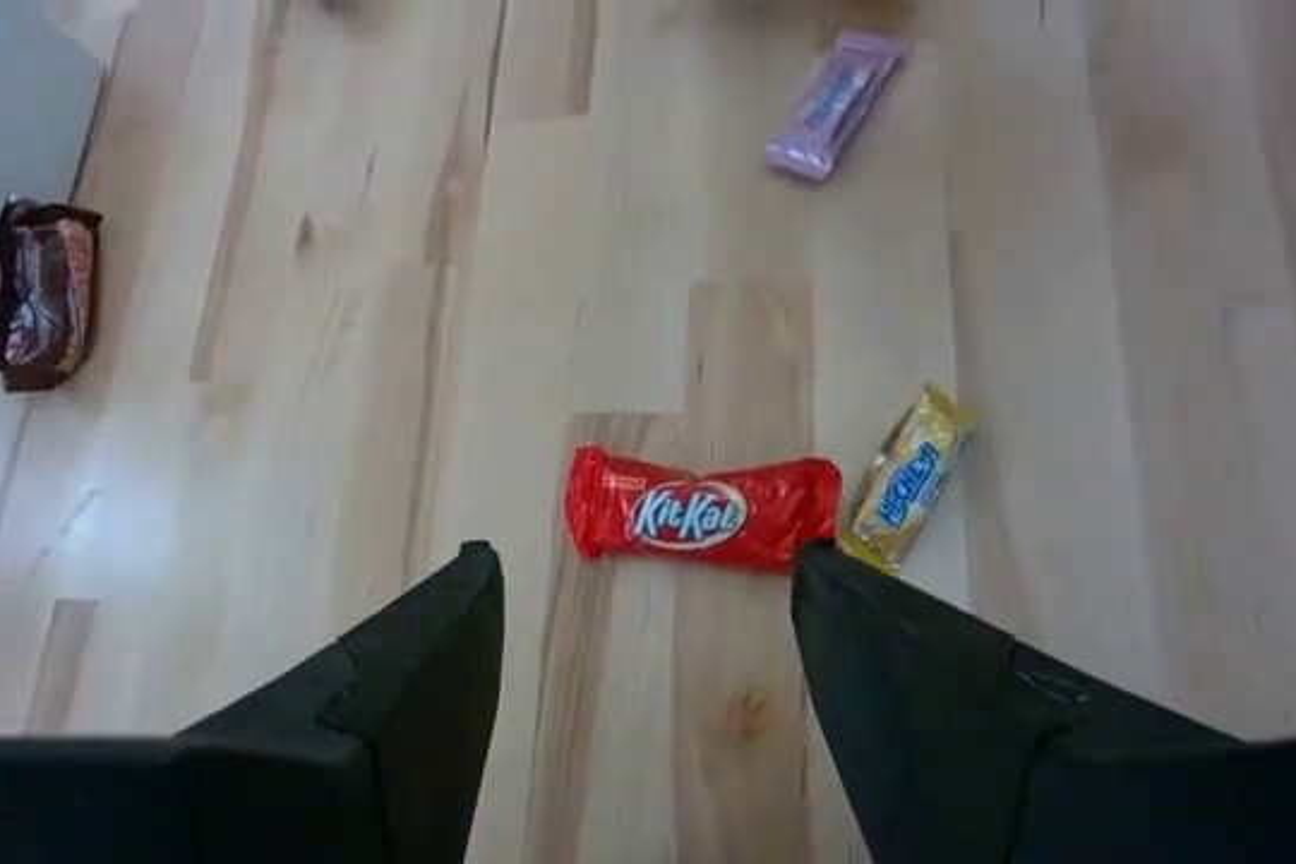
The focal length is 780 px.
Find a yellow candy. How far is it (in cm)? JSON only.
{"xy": [901, 488], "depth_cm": 23.0}
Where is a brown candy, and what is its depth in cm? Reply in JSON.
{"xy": [49, 231], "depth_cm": 35.2}
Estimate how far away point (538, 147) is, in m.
0.316
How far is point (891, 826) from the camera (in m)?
0.080
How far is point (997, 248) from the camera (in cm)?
25.2
